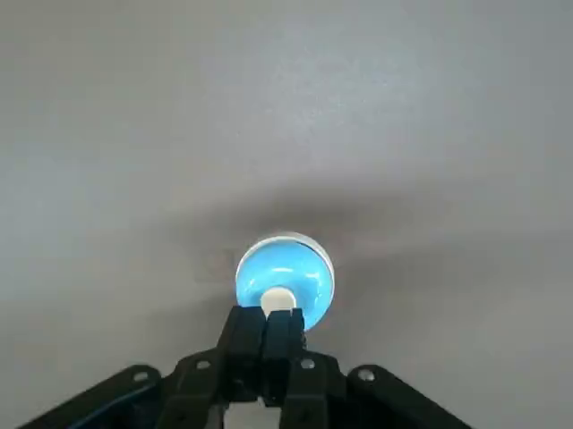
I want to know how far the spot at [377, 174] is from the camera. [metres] 0.211 metres
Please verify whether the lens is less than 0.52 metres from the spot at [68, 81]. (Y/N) Y
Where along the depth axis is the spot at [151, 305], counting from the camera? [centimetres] 23.7 centimetres
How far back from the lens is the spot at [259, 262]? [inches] 7.9 inches
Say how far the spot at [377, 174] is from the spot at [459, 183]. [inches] 2.0 inches
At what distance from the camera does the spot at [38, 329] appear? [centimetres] 24.7 centimetres
